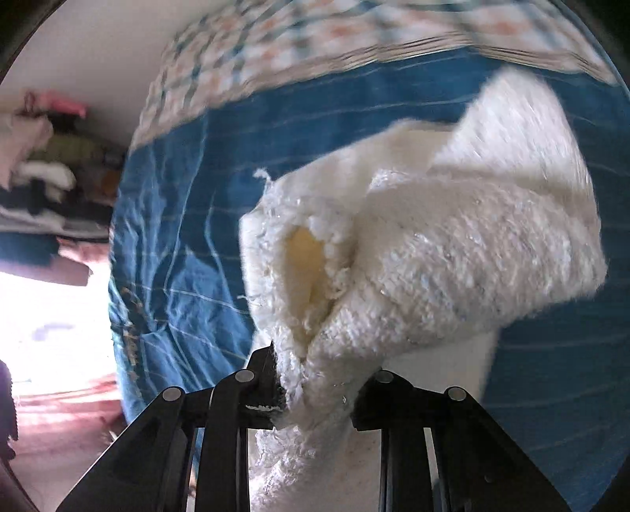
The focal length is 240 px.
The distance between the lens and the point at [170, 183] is 43.9 centimetres.
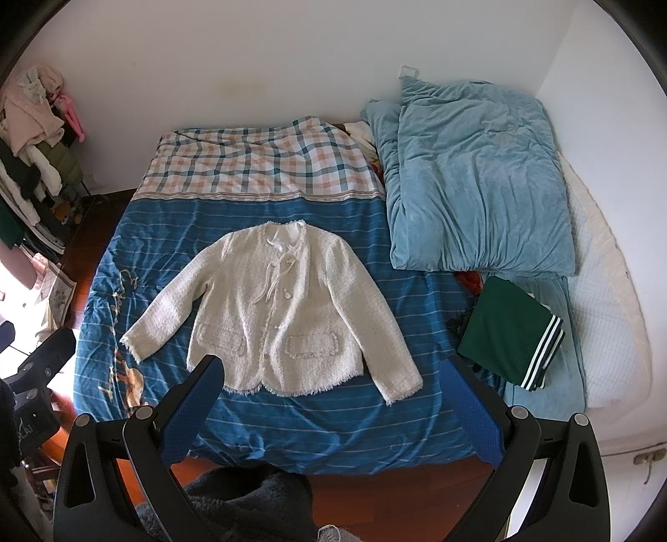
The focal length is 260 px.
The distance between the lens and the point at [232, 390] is 60.3 centimetres.
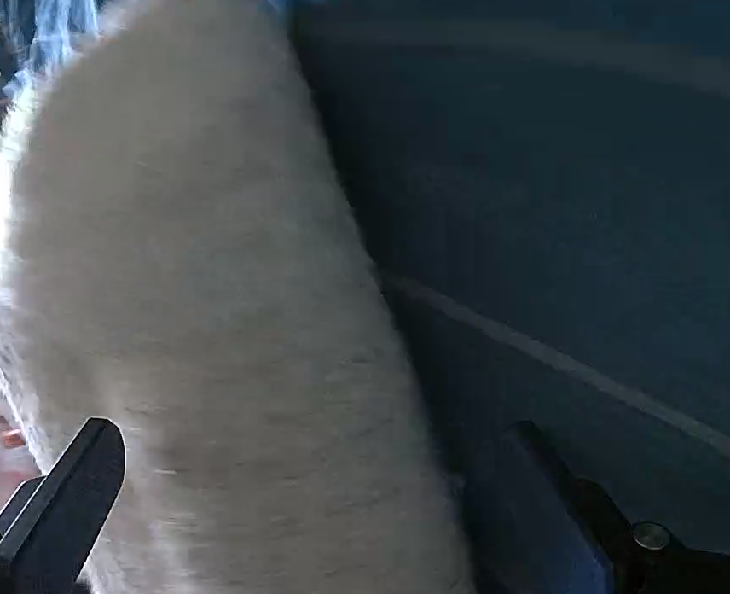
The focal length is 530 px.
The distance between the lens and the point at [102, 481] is 10.2 centimetres.
